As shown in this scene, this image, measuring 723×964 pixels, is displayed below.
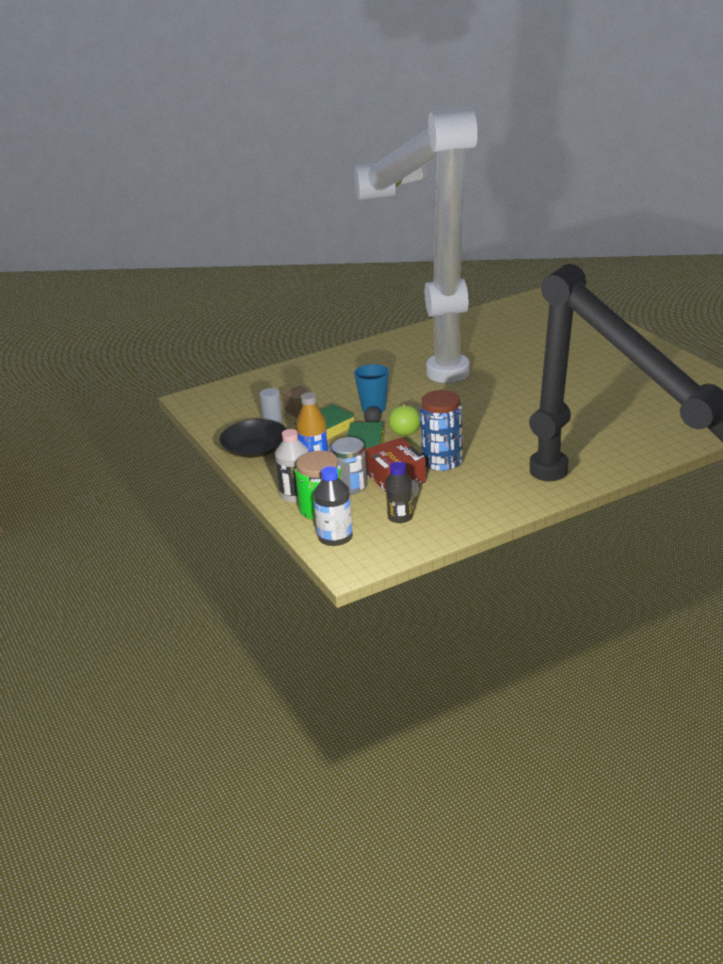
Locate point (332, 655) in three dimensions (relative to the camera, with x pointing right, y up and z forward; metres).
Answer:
(-0.081, -0.491, 3.262)

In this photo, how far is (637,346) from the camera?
2.07 m

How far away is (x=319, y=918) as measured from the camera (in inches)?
99.31

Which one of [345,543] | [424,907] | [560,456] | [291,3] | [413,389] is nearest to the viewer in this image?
[345,543]

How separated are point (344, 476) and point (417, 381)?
521 mm

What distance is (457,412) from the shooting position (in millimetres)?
2353

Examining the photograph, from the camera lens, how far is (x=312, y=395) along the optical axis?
232.6cm

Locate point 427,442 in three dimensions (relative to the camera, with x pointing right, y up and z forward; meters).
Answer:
(0.137, 0.081, 2.388)

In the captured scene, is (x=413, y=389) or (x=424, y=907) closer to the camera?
(x=424, y=907)

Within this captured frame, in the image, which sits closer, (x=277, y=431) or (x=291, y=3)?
(x=277, y=431)

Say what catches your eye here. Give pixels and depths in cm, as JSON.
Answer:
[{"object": "ball", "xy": [372, 415], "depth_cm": 257.8}, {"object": "bowl", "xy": [252, 438], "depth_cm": 257.7}]

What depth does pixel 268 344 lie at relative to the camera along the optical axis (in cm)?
505.4

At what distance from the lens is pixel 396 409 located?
2529mm

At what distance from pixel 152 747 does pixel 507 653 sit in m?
1.00

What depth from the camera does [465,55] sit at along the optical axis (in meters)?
5.23

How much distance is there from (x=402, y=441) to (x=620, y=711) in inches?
42.53

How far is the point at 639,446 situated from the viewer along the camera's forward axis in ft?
8.04

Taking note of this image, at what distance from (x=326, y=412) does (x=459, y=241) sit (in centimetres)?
48.2
